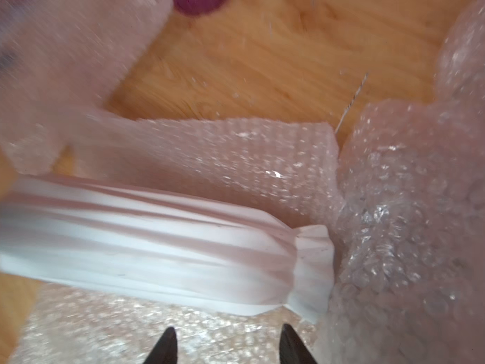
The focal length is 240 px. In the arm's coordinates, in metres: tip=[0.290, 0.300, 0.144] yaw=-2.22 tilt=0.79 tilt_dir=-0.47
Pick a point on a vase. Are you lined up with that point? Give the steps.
Vase: pixel (155, 247)
Going straight down, the gripper lands at: (256, 309)
Error right in the image ≈ -0.061 m
Error up in the image ≈ 0.043 m
Image right, in the arm's axes = (cos(yaw), sin(yaw)) = (cos(-2.22), sin(-2.22)) = (-0.605, -0.797)
Image up, in the arm's axes = (-sin(yaw), cos(yaw)) = (0.797, -0.605)
Move = error right × image right + error up × image up = -0.061 × (-0.605, -0.797) + 0.043 × (0.797, -0.605) = (0.071, 0.023) m
Target = tip + move = (0.290, 0.300) + (0.071, 0.023) = (0.361, 0.323) m
Distance to move = √(0.071² + 0.023²) = 0.075 m
Lined up (within 0.02 m)? 0.075 ≥ 0.02, so no
